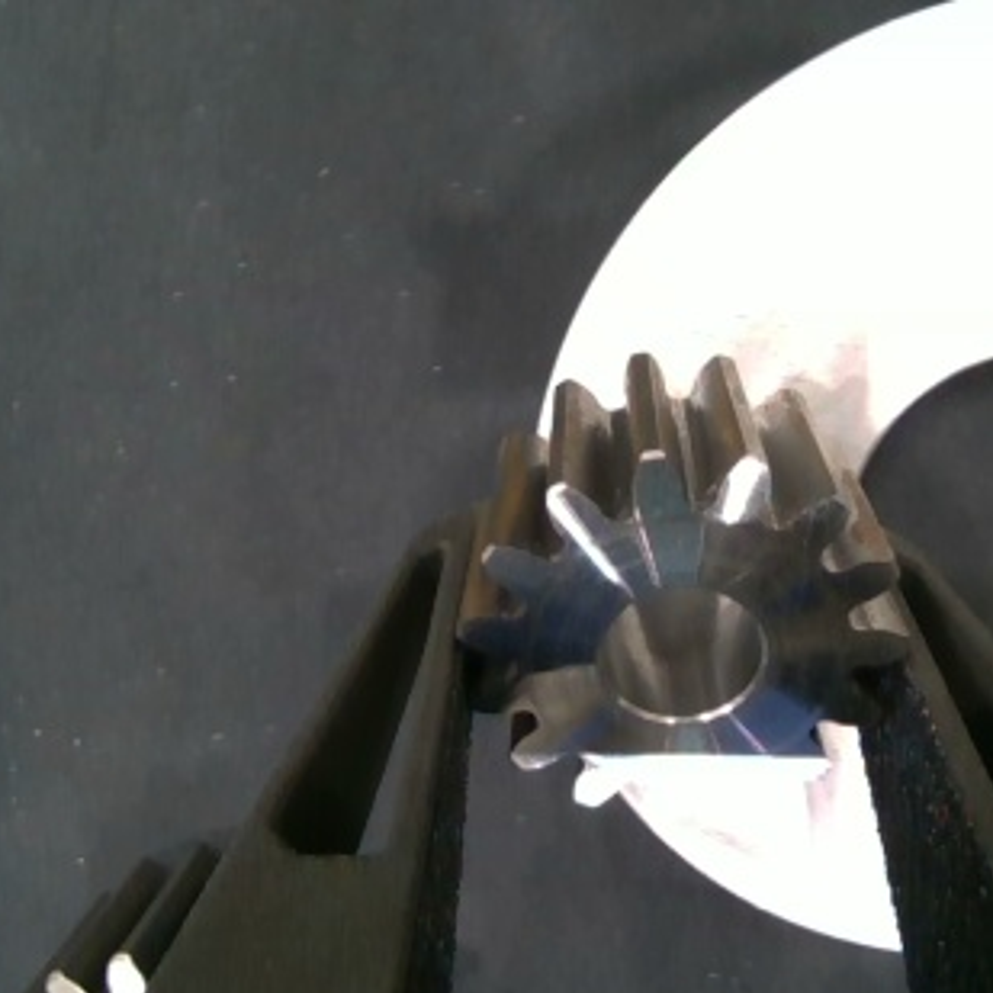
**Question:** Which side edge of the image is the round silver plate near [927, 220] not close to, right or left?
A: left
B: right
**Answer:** A

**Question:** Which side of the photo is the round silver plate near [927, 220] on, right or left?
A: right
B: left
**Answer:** A

